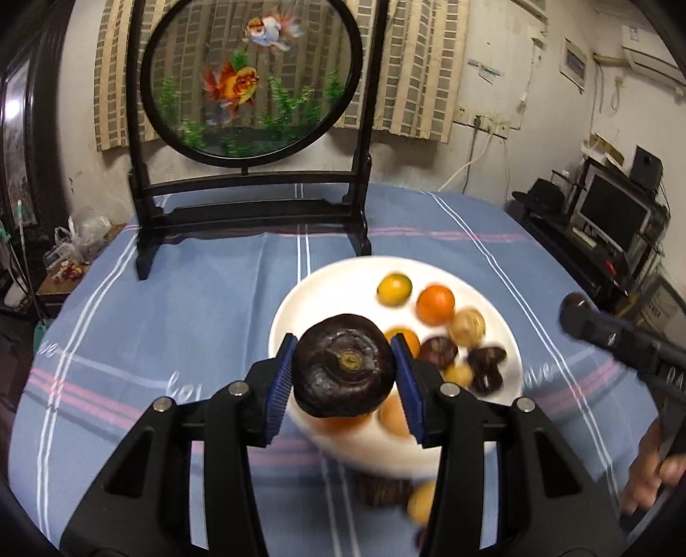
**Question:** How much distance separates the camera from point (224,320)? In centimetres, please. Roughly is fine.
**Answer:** Depth: 26 centimetres.

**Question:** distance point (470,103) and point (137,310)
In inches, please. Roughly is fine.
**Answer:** I'd say 51 inches.

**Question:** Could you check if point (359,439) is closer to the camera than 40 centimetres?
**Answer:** Yes

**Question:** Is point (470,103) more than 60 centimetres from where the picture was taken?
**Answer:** Yes

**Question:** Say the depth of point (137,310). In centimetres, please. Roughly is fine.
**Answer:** Somewhere near 25 centimetres.

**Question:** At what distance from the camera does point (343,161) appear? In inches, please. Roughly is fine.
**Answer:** Roughly 39 inches from the viewpoint.

